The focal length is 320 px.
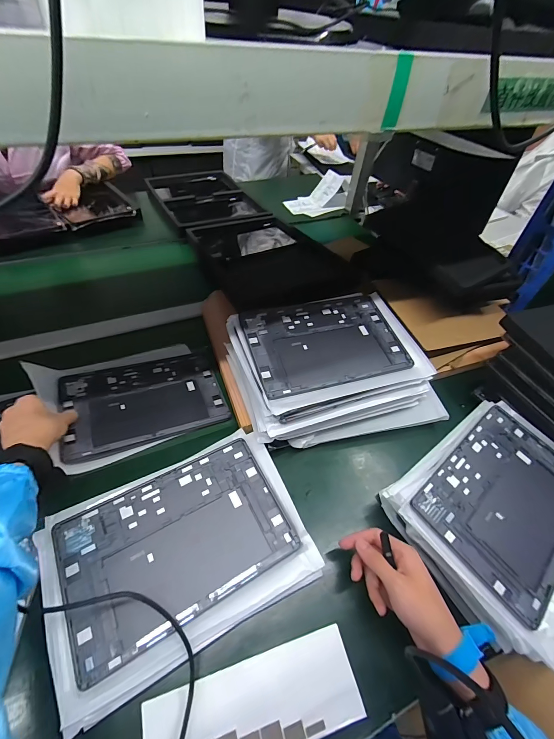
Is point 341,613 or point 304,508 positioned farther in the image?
point 304,508

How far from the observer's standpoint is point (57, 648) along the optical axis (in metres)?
0.327

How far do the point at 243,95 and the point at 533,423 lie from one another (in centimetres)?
59.6

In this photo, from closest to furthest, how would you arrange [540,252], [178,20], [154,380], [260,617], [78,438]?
1. [178,20]
2. [260,617]
3. [78,438]
4. [154,380]
5. [540,252]

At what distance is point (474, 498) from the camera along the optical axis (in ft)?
1.402

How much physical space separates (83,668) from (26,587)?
105mm

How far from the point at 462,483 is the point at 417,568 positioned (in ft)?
0.465

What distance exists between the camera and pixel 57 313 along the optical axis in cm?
103.4

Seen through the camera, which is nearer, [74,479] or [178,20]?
[178,20]

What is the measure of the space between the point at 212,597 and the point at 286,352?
332 millimetres

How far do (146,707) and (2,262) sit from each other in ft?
3.262

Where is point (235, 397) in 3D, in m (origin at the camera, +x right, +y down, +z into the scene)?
(-0.070, 0.047, 0.550)

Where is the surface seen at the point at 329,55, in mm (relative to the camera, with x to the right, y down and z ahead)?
(38, -226, 234)

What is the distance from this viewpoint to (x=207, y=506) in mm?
427

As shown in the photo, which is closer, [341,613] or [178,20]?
[178,20]

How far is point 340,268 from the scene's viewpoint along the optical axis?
30.72 inches

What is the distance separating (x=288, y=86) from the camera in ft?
0.778

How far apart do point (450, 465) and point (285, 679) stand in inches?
12.86

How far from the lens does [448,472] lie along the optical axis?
1.470 ft

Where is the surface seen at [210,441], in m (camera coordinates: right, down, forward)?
(-0.103, 0.113, 0.506)

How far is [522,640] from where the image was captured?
334 millimetres

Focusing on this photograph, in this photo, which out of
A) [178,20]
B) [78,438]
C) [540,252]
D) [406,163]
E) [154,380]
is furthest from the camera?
[406,163]

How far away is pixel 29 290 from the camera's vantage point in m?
0.955
